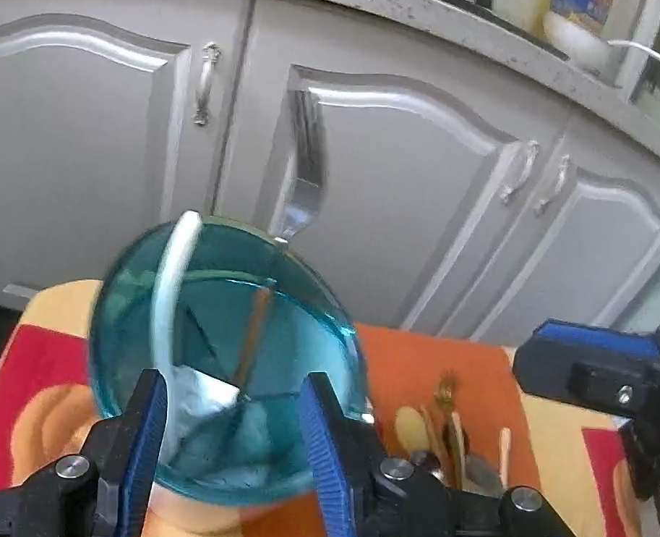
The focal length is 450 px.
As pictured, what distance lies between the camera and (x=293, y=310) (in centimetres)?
22.1

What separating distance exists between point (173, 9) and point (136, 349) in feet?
1.371

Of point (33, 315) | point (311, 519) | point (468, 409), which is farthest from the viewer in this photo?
point (468, 409)

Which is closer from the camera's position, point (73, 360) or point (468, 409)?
point (73, 360)

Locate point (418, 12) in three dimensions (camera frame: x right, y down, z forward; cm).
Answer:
(11.2, -27.9, 43.2)

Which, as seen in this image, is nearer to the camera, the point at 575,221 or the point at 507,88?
the point at 507,88

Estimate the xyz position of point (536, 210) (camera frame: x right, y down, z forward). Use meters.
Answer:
(0.335, -0.091, 0.658)

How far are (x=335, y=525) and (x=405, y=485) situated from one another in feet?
0.052

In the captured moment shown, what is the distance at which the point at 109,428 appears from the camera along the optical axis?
0.279ft

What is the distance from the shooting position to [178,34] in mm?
443

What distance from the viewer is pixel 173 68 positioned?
47.1cm

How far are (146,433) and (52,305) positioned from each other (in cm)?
27.3

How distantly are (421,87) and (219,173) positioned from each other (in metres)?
0.292

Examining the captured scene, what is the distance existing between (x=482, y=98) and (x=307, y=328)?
451 mm

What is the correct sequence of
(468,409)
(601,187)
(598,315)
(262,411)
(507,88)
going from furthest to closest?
(598,315)
(601,187)
(507,88)
(468,409)
(262,411)

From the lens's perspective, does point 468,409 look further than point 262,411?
Yes

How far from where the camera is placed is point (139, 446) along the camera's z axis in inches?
3.17

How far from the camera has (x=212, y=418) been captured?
7.35 inches

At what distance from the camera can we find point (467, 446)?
0.333 meters

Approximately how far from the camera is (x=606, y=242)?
0.715 metres

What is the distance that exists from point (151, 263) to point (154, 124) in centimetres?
40.8

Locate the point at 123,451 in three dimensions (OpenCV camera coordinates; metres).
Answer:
(-0.040, 0.037, 0.077)

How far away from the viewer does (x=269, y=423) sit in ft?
0.652
